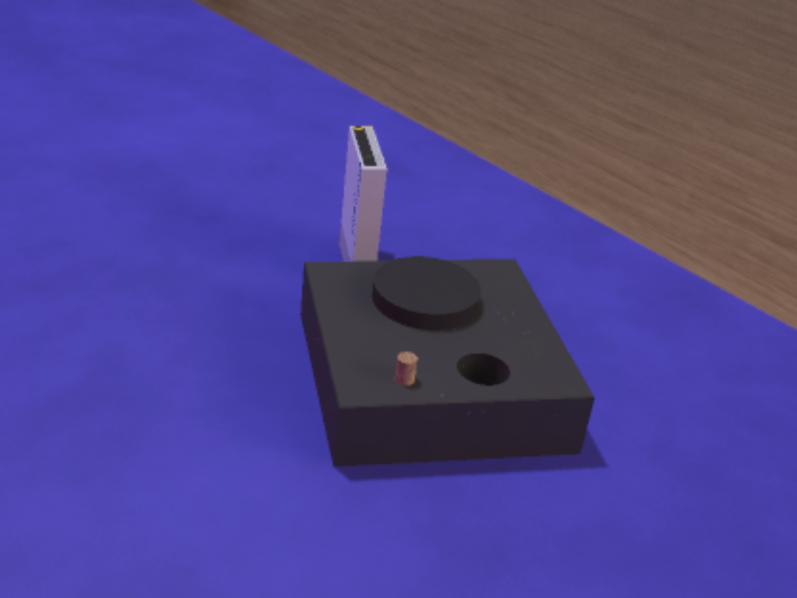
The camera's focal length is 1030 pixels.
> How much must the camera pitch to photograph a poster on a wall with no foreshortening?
33°
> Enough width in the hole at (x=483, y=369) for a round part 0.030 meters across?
no
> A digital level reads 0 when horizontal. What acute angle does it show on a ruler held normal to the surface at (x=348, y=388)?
90°
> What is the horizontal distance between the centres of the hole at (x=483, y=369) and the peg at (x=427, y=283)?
0.044 meters
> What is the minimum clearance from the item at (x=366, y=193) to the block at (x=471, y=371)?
0.014 meters
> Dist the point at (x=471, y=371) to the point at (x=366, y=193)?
0.087 meters
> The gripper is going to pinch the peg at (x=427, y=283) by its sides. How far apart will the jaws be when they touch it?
0.040 meters
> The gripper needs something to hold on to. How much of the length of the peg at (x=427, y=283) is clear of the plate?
0.007 meters
